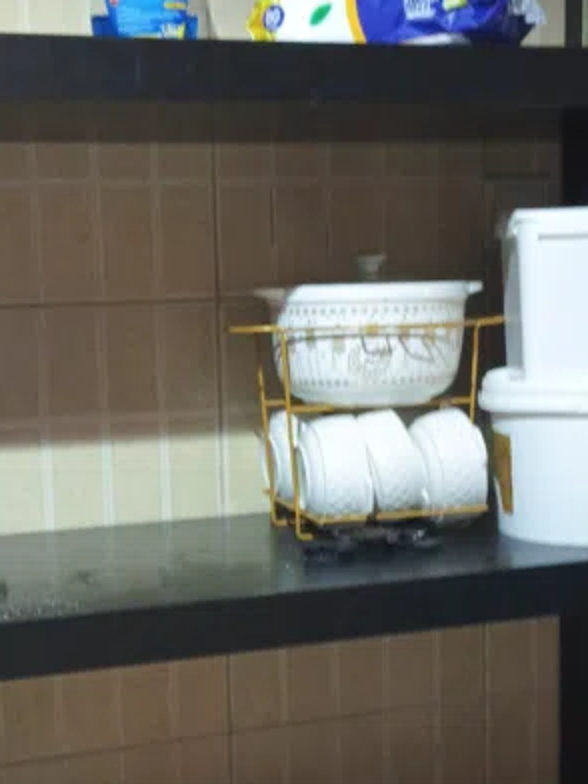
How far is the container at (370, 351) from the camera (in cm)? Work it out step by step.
Endpoints: (257, 293), (482, 289)
Actual size ≈ 22.0 cm
Size in pixels = √((482 − 257)² + (293 − 289)²) = 225 px
Focal length ≈ 1380 px
Distance from the camera = focal length × actual size / size in pixels = 1380 × 22.0 / 225 = 134.9 cm
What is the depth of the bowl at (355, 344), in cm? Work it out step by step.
Endpoints: (256, 294), (481, 290)
Actual size ≈ 22.1 cm
Size in pixels = √((481 − 256)² + (294 − 290)²) = 225 px
Distance from the camera = focal length × actual size / size in pixels = 1380 × 22.1 / 225 = 135.5 cm
